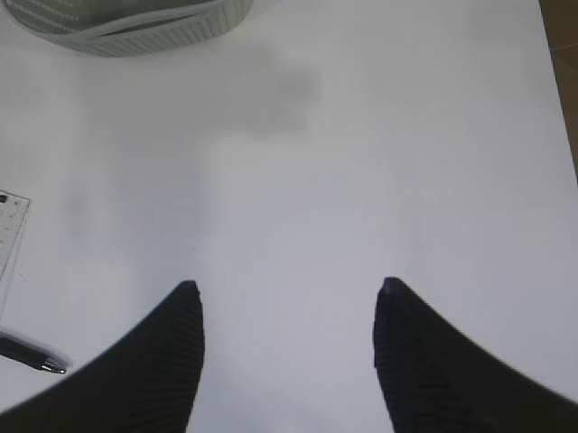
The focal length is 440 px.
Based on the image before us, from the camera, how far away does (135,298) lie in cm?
33.8

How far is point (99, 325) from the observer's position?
33.9 centimetres

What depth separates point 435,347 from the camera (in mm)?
83

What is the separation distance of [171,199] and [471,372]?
0.946 ft

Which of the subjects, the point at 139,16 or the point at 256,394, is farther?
the point at 256,394

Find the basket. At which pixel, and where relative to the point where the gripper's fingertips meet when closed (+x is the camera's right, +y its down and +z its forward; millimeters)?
[135,22], offset (-79, -118, 112)

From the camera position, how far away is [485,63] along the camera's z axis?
33.2 centimetres

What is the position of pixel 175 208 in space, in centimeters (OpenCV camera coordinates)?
(-8.7, 0.7, 33.6)

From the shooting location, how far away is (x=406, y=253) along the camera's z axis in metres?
0.34

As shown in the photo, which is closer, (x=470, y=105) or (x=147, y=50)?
(x=147, y=50)

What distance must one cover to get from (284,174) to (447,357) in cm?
26.2

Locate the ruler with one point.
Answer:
(10,225)

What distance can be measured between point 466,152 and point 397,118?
0.189 feet

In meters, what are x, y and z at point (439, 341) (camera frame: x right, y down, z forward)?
(0.028, 0.027, 0.085)

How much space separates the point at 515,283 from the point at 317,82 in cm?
21.4

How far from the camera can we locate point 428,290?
0.34 metres

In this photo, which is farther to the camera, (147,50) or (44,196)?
(44,196)

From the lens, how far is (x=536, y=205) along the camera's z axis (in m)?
0.34

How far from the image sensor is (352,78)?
33.3 cm
